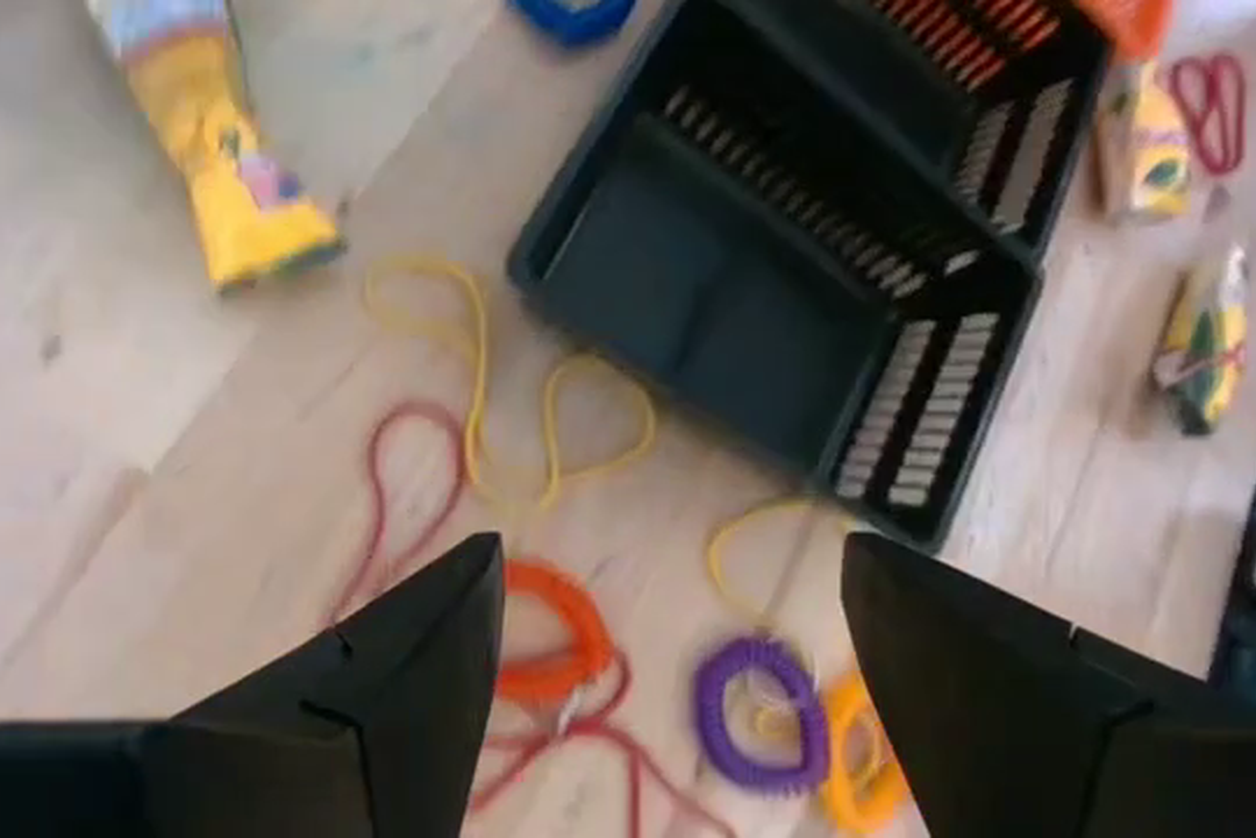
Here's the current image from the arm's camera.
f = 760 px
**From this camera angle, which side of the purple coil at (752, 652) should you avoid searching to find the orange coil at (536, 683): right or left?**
right

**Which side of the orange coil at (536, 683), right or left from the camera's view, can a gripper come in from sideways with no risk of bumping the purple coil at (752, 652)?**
left

